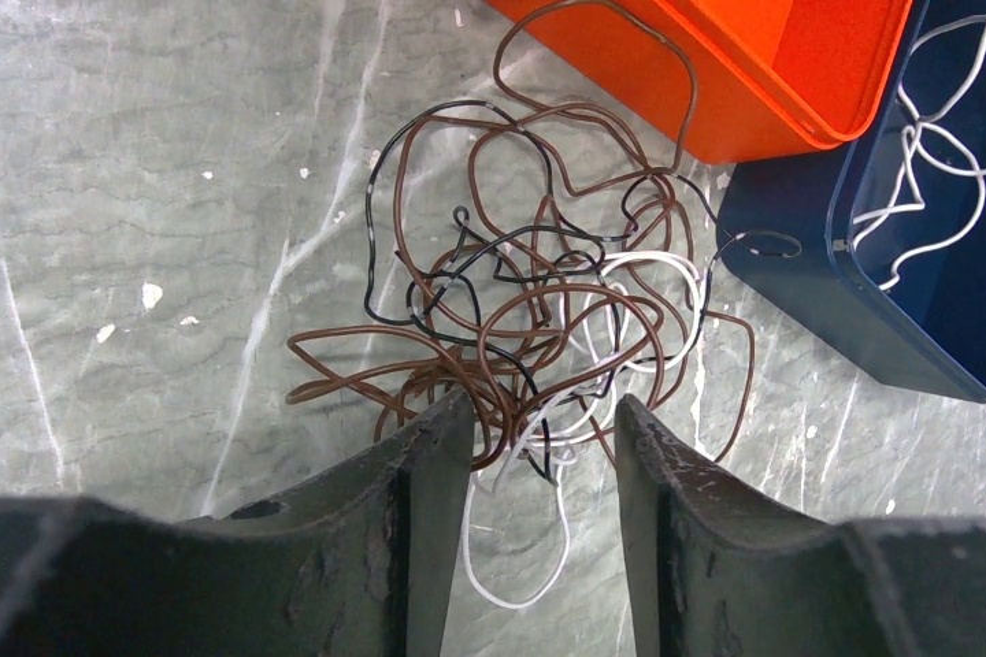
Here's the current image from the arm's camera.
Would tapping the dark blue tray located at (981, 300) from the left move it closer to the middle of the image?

no

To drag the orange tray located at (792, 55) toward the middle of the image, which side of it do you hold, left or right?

left

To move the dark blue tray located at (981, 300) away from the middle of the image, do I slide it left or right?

right

